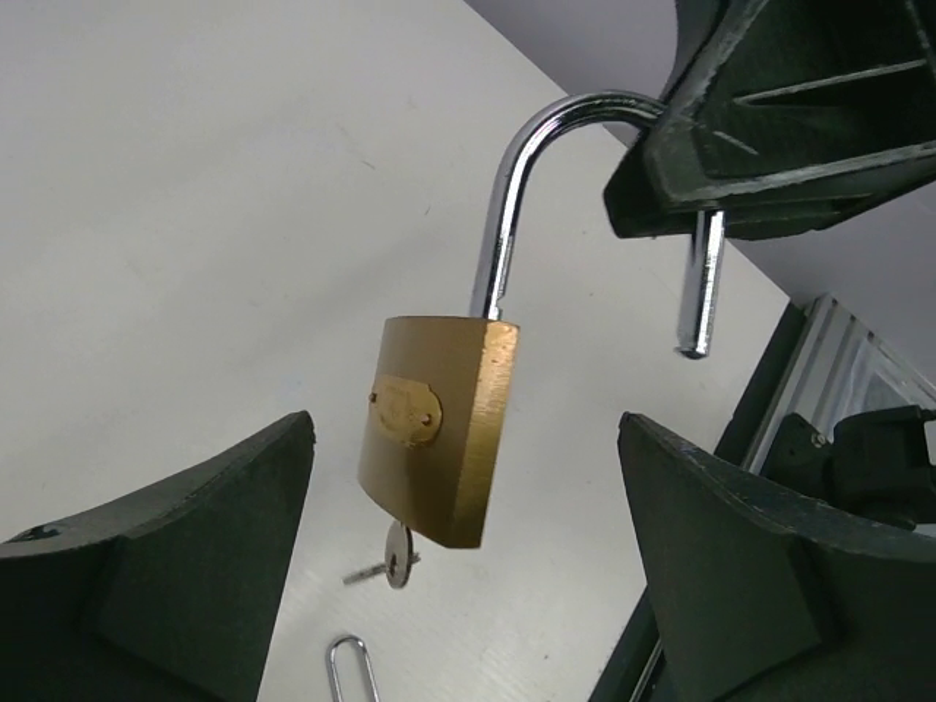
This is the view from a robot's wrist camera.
From the viewpoint of this photo, the brass padlock at (435, 439) is 13 centimeters away.
From the fingertips, the distance to the chrome shackle at (502, 220) comes to 5 centimeters.
